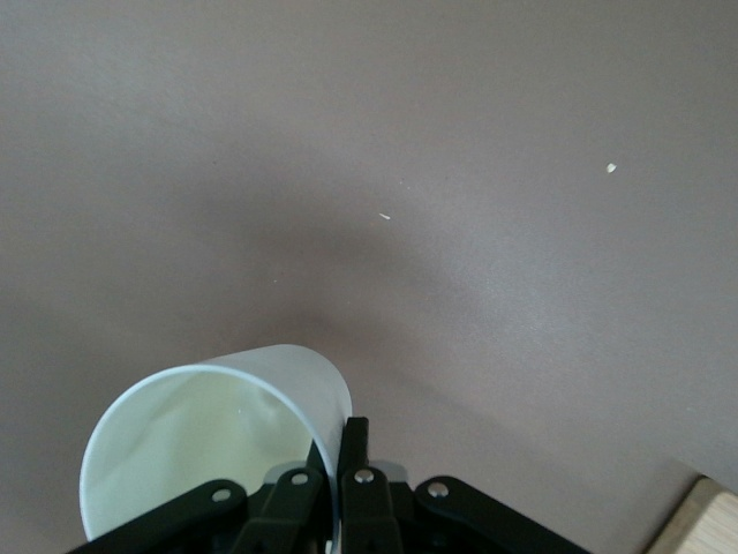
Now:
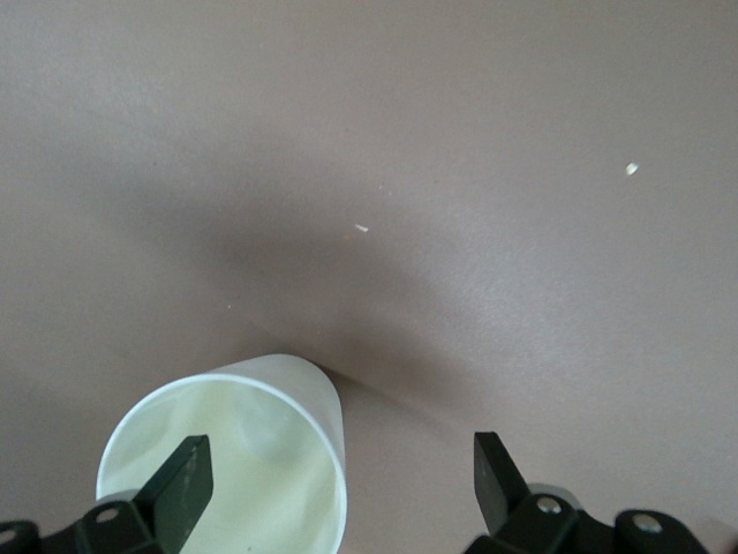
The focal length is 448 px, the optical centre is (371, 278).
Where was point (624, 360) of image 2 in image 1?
[602, 328]
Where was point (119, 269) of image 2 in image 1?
[182, 250]
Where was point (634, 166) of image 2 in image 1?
[613, 166]
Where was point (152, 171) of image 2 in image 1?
[210, 168]
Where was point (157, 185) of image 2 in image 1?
[214, 180]
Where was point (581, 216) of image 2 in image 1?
[568, 207]
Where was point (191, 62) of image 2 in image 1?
[243, 77]
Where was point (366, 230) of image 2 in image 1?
[388, 218]
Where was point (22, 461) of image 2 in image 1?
[104, 407]
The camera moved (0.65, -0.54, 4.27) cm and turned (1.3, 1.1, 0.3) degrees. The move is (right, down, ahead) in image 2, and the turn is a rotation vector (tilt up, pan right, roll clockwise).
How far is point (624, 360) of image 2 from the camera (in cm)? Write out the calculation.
Same point in image 1: (602, 328)
Lens distortion: small
Corrected for the turn = (602, 328) rotated by (-1.3, -1.1, -0.3) degrees = (592, 337)
Shift in x = 592 - 624 = -32 px
Pixels from centre = 592 - 371 = 221 px
Depth = (focal length * move right - pixels from centre * move ahead) / shift = (448 * 0.65 - 221 * 4.27) / (-32) = (291.2 - 943.67) / (-32) = -652.47 / (-32) = 20.4 cm
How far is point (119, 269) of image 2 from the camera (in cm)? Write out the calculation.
Same point in image 1: (182, 250)
Lens distortion: small
Corrected for the turn = (182, 250) rotated by (-1.3, -1.1, -0.3) degrees = (172, 261)
Shift in x = 172 - 119 = 53 px
Pixels from centre = 172 - 371 = -199 px
Depth = (focal length * move right - pixels from centre * move ahead) / shift = (448 * 0.65 - (-199) * 4.27) / 53 = (291.2 - (-849.73)) / 53 = 1140.93 / 53 = 21.5 cm
